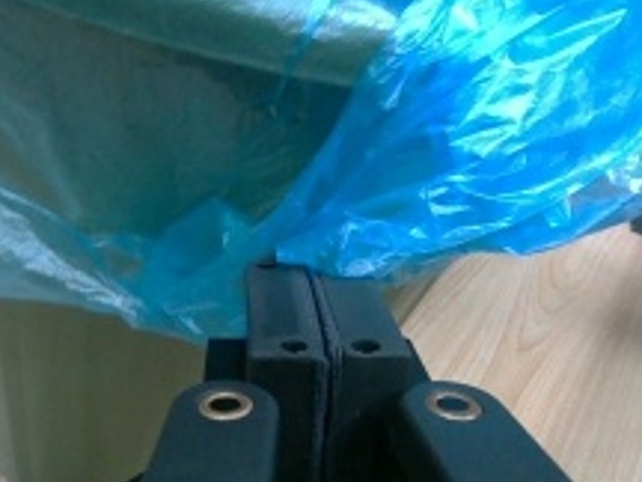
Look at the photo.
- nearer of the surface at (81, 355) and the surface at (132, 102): the surface at (132, 102)
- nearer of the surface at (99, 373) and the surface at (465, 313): the surface at (99, 373)
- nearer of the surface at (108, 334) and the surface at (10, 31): the surface at (10, 31)
